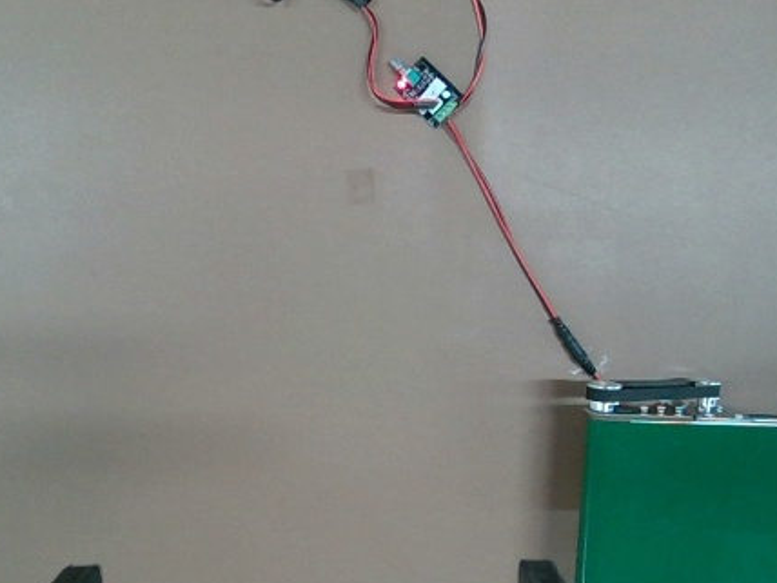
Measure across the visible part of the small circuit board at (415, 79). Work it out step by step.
Actual span ≈ 6.4 cm
Edge pixels: (395, 60), (452, 114)
Span in pixels = √((452 - 395)² + (114 - 60)²) = 79 px
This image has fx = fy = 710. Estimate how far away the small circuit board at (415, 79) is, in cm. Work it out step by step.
Distance from the camera = focal length · actual span / span in pixels = 710 · 6.4 / 79 = 57.5 cm
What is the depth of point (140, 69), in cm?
57.3
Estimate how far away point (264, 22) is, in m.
0.573
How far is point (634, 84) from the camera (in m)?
0.589
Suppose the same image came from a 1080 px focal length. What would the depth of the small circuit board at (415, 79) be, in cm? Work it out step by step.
Distance from the camera = focal length · actual span / span in pixels = 1080 · 6.4 / 79 = 87.5 cm
